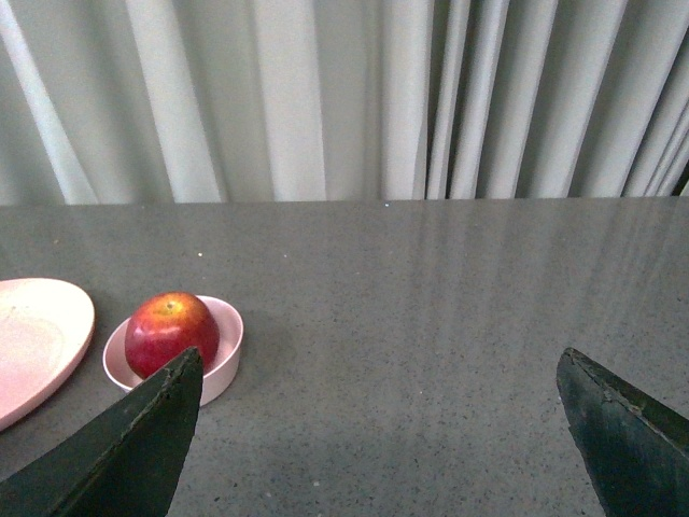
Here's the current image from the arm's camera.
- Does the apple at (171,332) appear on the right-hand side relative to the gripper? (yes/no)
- no
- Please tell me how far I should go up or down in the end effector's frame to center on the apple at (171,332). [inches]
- down by 6.2 inches
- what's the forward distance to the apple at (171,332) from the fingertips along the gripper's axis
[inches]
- about 7.9 inches
